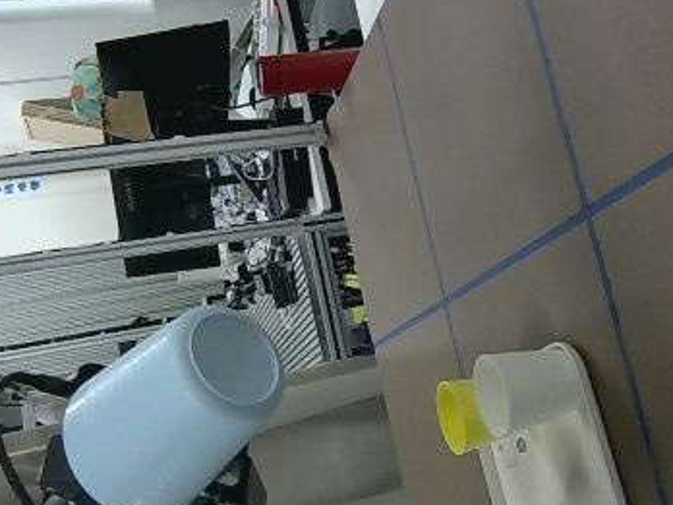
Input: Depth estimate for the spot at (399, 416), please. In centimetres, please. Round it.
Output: 143 cm, roughly.
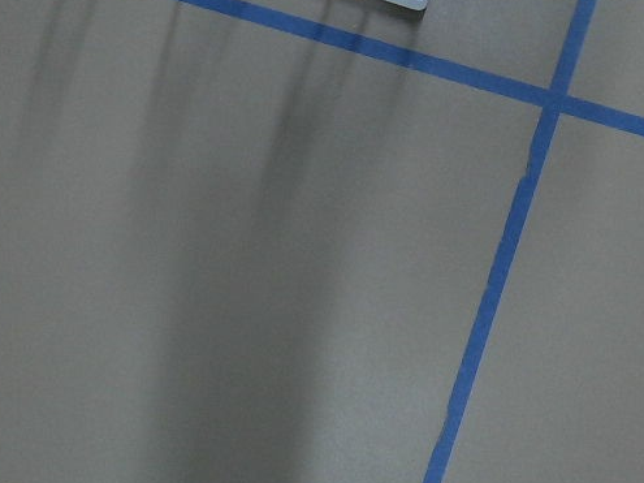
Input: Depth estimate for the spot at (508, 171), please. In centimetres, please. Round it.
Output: 33 cm, roughly.
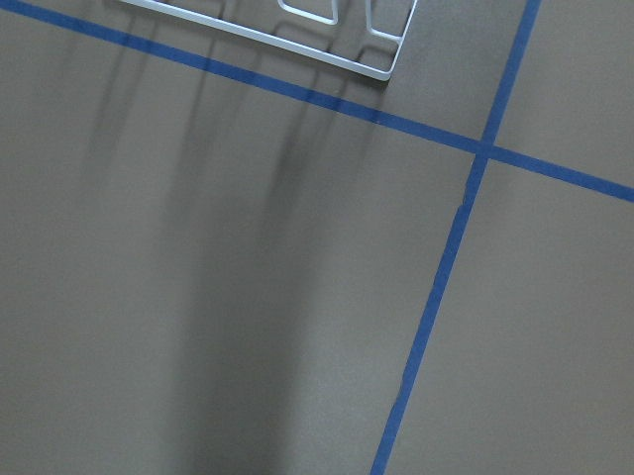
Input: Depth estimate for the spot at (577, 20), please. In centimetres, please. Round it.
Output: 33 cm, roughly.
